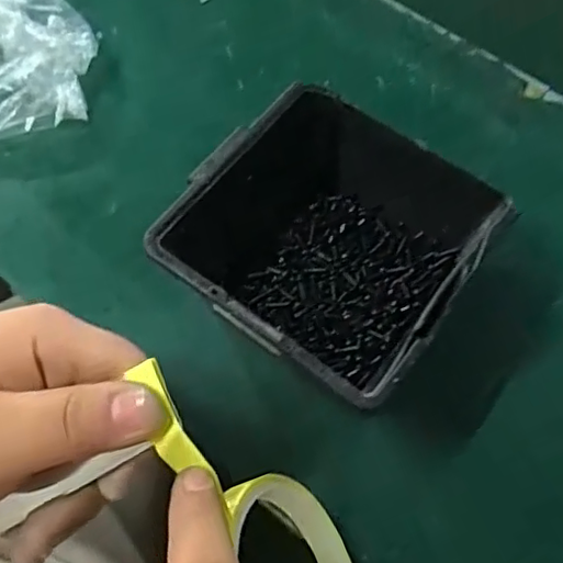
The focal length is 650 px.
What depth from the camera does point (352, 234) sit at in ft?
1.077

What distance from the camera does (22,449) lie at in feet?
0.652

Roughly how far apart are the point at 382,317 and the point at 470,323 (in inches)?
1.67

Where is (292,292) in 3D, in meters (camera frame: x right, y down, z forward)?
(0.005, 0.005, 0.316)

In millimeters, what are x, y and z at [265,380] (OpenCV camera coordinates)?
(-8, 46, 305)

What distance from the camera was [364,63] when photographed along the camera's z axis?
39.5cm

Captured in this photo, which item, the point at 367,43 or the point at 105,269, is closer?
the point at 105,269

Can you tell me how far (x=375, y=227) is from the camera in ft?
1.079

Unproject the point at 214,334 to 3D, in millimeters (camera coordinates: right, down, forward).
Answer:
(-32, 25, 307)

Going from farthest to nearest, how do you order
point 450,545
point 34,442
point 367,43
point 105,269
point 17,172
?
point 367,43 > point 17,172 > point 105,269 > point 450,545 > point 34,442

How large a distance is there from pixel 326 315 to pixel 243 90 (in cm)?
15.4

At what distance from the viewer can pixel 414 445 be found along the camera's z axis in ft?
0.964

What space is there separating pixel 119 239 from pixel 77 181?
0.159ft

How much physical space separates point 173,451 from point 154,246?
3.54 inches

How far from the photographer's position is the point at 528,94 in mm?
384

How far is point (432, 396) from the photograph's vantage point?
0.985ft

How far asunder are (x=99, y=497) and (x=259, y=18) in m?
0.309

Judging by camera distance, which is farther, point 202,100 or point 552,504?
point 202,100

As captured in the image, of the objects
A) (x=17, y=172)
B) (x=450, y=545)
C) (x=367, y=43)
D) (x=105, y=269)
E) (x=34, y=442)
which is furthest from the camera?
(x=367, y=43)

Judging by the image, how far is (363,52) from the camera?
0.399 metres

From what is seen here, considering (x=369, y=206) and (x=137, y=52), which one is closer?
(x=369, y=206)

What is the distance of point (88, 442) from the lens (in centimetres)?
20.3

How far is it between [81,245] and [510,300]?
0.216 metres
